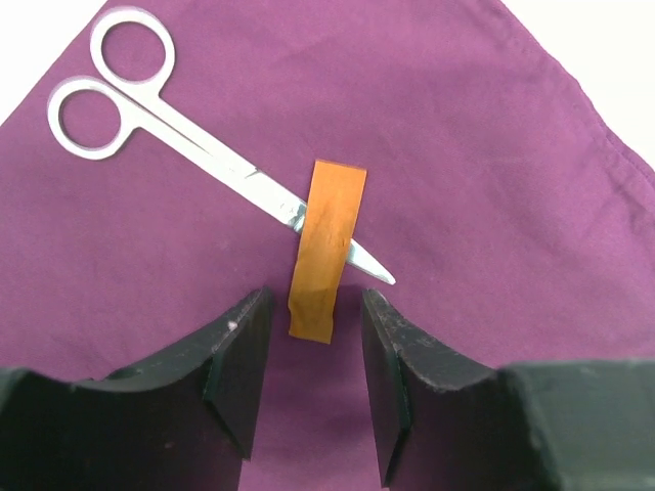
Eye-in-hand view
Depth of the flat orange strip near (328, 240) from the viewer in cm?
14.8 centimetres.
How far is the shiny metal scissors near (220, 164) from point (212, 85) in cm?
2.8 centimetres.
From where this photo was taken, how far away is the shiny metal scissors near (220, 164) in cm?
14.6 centimetres.
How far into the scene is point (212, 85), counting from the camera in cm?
14.3 centimetres.
